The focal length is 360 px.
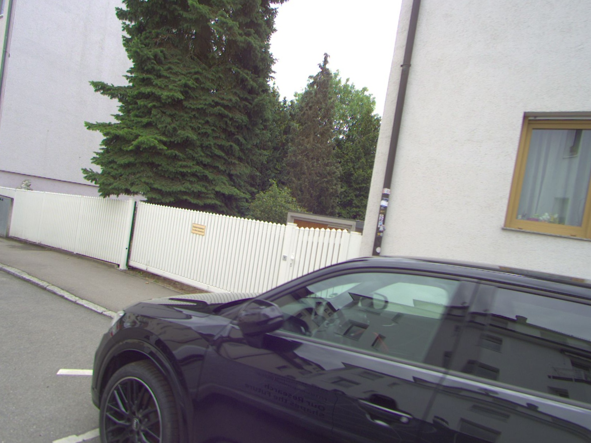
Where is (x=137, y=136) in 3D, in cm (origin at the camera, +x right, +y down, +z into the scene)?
(-395, -203, 901)

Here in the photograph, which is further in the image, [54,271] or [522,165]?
[54,271]

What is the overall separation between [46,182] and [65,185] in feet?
2.31

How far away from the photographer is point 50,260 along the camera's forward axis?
8710mm

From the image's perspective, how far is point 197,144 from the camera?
30.2 feet

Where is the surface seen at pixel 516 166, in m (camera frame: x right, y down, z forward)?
(2.63, -0.63, 4.46)

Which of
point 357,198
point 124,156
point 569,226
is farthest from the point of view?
point 357,198

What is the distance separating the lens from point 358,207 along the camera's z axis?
1106 inches

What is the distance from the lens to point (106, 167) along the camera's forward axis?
8.98m

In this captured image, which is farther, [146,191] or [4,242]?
[4,242]

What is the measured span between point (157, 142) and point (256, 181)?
44.2 ft

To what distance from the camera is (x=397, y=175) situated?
5092 mm

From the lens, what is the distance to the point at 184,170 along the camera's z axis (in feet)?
29.5

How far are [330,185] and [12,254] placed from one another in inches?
546

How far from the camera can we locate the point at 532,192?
179 inches

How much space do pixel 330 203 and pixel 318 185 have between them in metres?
1.75

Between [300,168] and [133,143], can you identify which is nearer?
[133,143]

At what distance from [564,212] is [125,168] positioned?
28.4ft

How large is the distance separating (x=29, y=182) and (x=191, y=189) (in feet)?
24.7

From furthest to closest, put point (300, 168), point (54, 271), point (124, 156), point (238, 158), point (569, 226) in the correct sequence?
1. point (300, 168)
2. point (238, 158)
3. point (124, 156)
4. point (54, 271)
5. point (569, 226)

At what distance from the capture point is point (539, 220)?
443 centimetres

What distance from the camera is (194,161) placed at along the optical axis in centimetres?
927

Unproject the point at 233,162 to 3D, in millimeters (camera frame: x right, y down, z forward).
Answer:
(-1705, -1550, 9904)
